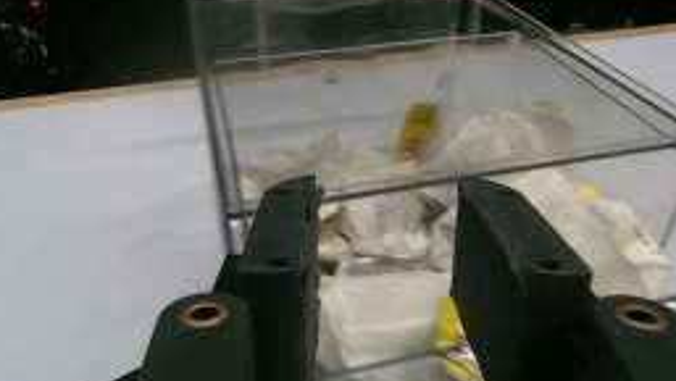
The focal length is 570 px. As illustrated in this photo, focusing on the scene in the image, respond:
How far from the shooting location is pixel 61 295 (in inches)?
10.81

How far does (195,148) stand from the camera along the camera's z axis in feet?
1.263

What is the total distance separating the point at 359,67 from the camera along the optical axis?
33.2 cm

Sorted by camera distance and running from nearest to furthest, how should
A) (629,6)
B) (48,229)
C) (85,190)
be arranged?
1. (48,229)
2. (85,190)
3. (629,6)

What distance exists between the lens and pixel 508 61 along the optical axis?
27.6 centimetres

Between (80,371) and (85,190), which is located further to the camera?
(85,190)

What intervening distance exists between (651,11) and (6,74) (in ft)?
5.234

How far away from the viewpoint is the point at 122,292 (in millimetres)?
276

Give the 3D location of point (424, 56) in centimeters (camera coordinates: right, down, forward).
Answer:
(5.1, -7.9, 33.6)

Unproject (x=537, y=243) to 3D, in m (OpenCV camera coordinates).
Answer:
(0.029, 0.008, 0.082)

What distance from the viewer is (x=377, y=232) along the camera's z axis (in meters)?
0.206

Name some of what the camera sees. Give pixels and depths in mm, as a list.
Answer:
- white packet [380,316]: 175 mm

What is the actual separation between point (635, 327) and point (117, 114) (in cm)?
41.5

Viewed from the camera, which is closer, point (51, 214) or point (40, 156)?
point (51, 214)

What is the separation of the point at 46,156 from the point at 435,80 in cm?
25.8

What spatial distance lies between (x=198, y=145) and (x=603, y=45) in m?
0.388

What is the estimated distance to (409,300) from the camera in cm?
17.9

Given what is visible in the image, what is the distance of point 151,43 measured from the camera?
1762 millimetres
